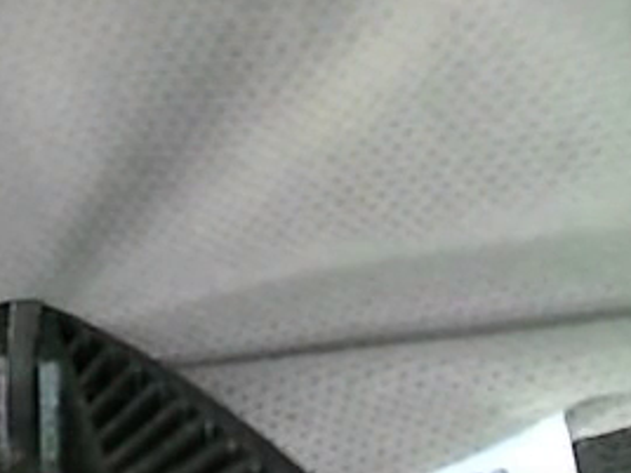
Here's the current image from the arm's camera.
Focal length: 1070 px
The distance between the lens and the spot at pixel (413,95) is 13 cm.
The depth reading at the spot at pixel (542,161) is 13 cm.
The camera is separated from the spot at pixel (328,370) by 14 cm.
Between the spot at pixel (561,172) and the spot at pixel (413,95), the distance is 2 cm.
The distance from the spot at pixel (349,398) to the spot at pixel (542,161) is 4 cm.
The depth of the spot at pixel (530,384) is 15 cm.
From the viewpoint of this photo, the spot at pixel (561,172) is 14 cm away.
